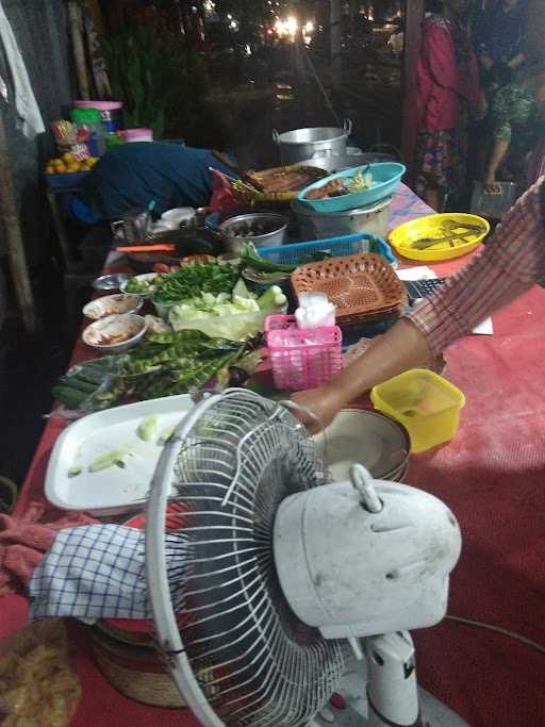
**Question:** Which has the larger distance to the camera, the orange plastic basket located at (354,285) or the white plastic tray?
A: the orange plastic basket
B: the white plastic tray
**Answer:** A

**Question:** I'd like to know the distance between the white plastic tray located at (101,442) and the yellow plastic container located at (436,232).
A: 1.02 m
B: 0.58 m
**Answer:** A

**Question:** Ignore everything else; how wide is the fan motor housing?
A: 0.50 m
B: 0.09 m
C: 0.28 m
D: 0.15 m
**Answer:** D

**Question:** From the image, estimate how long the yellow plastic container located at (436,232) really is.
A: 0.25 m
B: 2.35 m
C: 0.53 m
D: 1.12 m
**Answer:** A

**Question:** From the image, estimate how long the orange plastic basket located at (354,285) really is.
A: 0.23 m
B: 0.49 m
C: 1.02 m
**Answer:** A

